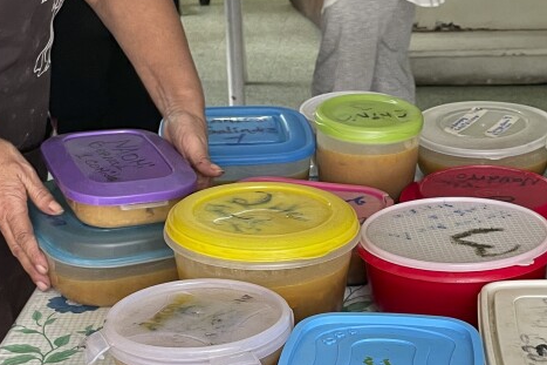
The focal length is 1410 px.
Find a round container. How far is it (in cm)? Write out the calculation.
Position in the image: (197, 343)
Opposite edges: (87, 347), (286, 340)
Apparent size = sqrt((286 - 87)**2 + (347 - 340)**2) = 199 px
Actual size ~ 18.1 cm
Distance from the camera = focal length * actual size / apparent size = 1410 * 18.1 / 199 = 128.2 cm
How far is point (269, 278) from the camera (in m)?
1.388
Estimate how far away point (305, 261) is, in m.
1.383
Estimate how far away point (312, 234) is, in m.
1.388
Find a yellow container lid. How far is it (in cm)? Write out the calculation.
Position in the image: (261, 222)
Opposite edges: (165, 222), (357, 222)
Apparent size = 357 - 165 = 192 px
Actual size ~ 19.5 cm
Distance from the camera = focal length * actual size / apparent size = 1410 * 19.5 / 192 = 143.2 cm
